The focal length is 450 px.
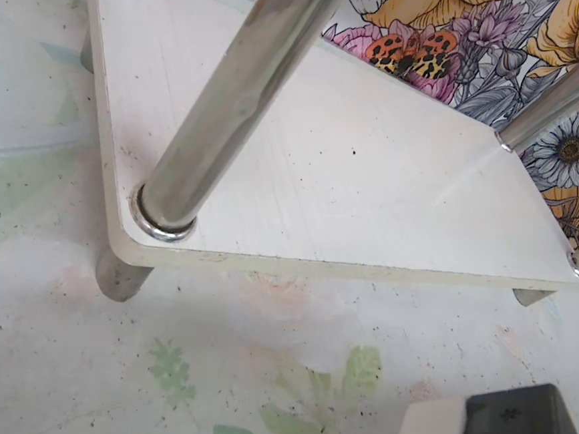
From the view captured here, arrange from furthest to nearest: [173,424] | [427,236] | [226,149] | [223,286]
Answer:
[427,236] → [223,286] → [173,424] → [226,149]

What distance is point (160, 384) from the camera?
22.2cm

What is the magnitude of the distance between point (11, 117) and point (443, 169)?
33.5 cm

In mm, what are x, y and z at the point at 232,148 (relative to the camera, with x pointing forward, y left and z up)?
(162, 21, 23)

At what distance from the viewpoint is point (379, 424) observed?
29.7cm

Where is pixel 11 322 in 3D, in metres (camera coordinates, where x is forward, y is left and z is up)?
(0.197, 0.127, -0.045)

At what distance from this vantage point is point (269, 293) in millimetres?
299

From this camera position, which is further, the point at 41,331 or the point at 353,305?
the point at 353,305

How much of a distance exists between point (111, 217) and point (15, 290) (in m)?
0.064

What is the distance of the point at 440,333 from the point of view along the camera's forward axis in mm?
393

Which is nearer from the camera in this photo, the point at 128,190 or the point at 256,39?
the point at 256,39

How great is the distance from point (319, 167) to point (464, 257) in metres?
0.138

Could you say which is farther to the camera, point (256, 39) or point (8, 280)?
point (8, 280)

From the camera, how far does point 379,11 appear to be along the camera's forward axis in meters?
0.614

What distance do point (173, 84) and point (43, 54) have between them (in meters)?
0.110

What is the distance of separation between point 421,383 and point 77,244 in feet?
0.862

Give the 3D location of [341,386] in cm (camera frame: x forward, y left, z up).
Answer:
(29.4, -3.3, -10.5)

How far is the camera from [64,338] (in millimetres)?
207

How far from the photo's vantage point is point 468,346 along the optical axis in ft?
1.339

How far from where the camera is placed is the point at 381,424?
11.74 inches

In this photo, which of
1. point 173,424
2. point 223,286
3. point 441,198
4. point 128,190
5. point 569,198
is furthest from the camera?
point 569,198

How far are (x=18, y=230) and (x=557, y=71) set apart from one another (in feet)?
2.793

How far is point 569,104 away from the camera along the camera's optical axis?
1.698 ft
